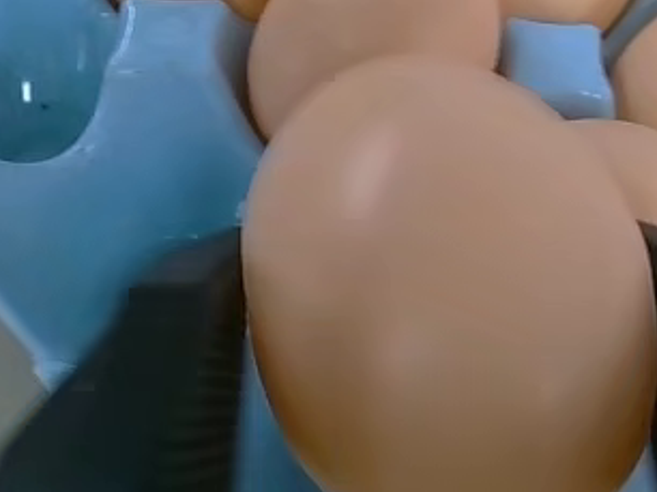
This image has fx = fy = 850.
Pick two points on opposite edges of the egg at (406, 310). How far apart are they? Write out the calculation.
Actual span: about 4.0 cm
Edges: (252, 330), (649, 281)
Span in the image = sqrt((649 - 252)^2 + (330 - 281)^2) = 400 px
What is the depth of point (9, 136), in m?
0.165
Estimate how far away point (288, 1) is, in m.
0.136
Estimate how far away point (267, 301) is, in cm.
8.5
